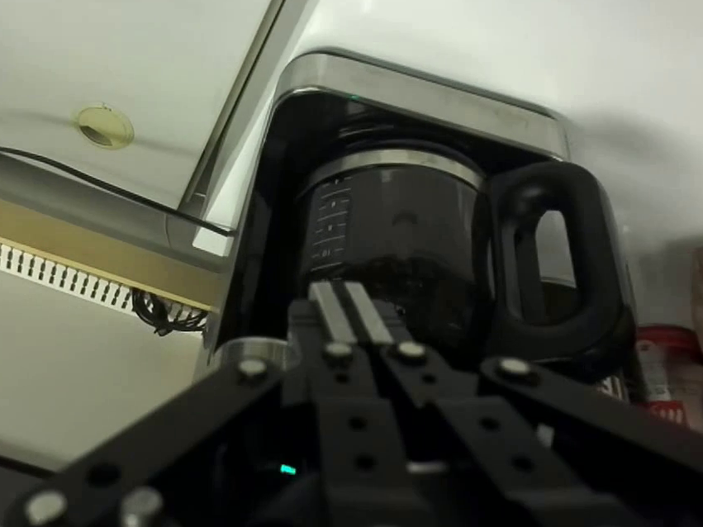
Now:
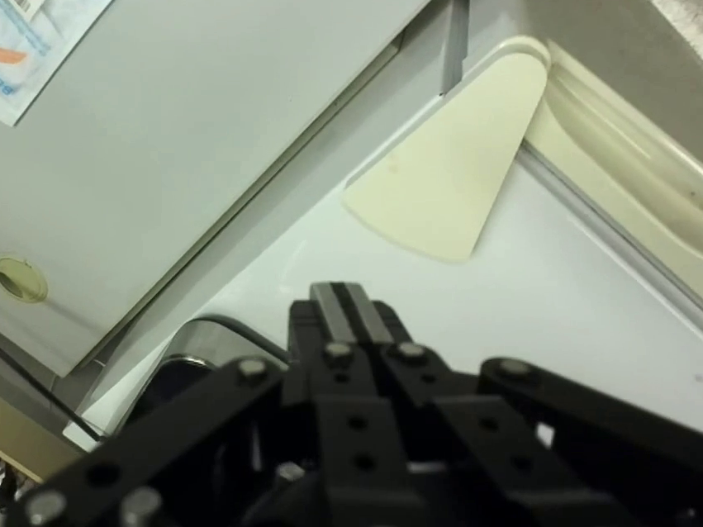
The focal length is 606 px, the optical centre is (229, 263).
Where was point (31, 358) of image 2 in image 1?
[138, 205]
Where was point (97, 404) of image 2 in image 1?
[218, 201]
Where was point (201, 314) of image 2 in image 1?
[297, 54]
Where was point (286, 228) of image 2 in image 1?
out of view
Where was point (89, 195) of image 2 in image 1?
[142, 6]
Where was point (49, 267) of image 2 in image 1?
[127, 102]
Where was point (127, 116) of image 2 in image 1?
out of view
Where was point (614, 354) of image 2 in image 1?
out of view
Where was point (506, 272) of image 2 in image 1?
out of view
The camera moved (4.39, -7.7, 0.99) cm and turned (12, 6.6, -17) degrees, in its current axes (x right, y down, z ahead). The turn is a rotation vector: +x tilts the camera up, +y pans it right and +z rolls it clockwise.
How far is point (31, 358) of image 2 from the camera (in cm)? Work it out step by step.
Same point in image 1: (138, 205)
Lens distortion: small
With the camera's turn undone = (138, 205) rotated by (-12, -6.6, 17) degrees = (69, 296)
Shift in y = 296 − 358 = -62 px
Pixels from centre = 296 − 263 = 33 px
Depth = (focal length × move down − pixels from centre × move ahead) ÷ shift = (606 × (-7.7) − 33 × 0.99) ÷ (-62) = (-4666.2 − 32.67) ÷ (-62) = -4698.87 ÷ (-62) = 75.8 cm
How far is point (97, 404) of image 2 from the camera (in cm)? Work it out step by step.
Same point in image 1: (218, 201)
Lens distortion: small
With the camera's turn undone = (218, 201) rotated by (-12, -6.6, 17) degrees = (148, 316)
Shift in y = 316 − 404 = -88 px
Pixels from centre = 316 − 263 = 53 px
Depth = (focal length × move down − pixels from centre × move ahead) ÷ shift = (606 × (-7.7) − 53 × 0.99) ÷ (-88) = (-4666.2 − 52.47) ÷ (-88) = -4718.67 ÷ (-88) = 53.6 cm
